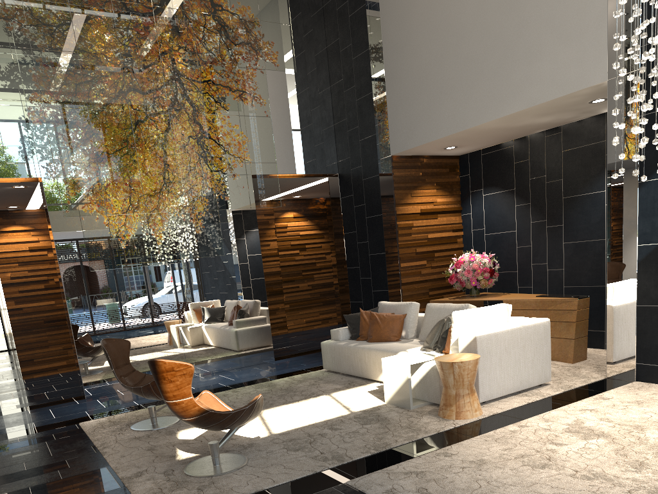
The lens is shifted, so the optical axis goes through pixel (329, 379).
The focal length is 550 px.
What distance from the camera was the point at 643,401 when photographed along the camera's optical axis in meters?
4.76

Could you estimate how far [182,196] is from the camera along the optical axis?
6775 mm

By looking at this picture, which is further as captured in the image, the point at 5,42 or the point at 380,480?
the point at 5,42

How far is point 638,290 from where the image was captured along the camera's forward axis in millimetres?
5214

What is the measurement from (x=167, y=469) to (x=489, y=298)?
490 centimetres

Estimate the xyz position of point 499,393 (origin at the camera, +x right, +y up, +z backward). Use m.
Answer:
(1.61, -0.12, -5.22)

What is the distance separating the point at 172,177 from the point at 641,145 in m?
4.99

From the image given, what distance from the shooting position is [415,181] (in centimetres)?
802

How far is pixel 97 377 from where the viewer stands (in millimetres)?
7396

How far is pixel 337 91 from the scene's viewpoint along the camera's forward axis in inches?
336

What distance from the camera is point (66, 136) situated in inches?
238

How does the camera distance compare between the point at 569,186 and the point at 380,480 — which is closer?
the point at 380,480

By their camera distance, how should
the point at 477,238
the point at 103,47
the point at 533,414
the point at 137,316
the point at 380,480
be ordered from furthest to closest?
1. the point at 477,238
2. the point at 137,316
3. the point at 103,47
4. the point at 533,414
5. the point at 380,480

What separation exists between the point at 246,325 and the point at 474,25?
4798 millimetres

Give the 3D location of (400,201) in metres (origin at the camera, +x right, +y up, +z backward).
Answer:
(1.03, 2.55, -7.93)

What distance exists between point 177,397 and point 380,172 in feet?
18.1

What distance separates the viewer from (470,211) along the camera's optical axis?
332 inches

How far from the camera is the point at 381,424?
4869 mm

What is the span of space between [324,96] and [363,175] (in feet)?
4.77

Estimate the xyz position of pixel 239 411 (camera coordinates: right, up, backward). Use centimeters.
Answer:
(-65, -23, -402)

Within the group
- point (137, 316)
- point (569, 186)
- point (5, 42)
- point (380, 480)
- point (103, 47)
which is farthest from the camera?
point (137, 316)

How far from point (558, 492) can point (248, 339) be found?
597cm

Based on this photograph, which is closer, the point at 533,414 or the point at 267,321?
the point at 533,414
